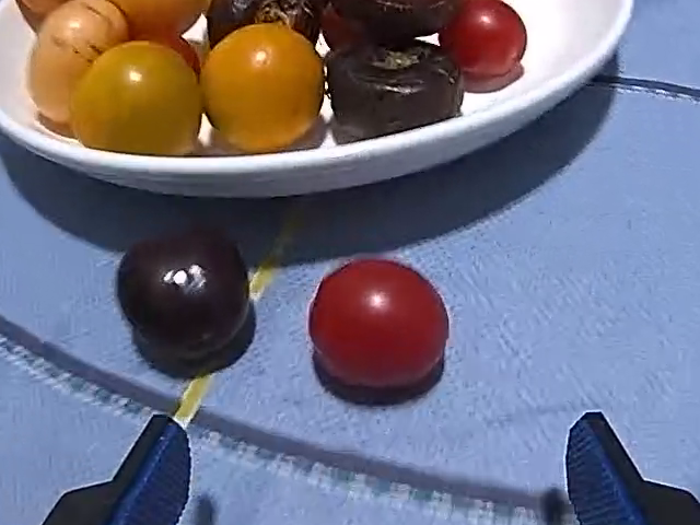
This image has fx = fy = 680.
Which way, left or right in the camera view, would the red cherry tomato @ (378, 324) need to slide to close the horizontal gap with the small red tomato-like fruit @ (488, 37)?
right
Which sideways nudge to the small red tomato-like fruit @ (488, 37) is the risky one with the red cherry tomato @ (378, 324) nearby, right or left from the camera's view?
left
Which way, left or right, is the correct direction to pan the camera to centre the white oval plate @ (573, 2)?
right
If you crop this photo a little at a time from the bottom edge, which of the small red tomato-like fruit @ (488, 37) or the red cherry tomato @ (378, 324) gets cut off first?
the red cherry tomato
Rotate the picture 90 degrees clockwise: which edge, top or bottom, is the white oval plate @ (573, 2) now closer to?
bottom
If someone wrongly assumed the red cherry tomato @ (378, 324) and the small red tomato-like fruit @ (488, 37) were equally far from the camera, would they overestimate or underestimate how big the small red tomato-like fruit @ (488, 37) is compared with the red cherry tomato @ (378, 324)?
underestimate
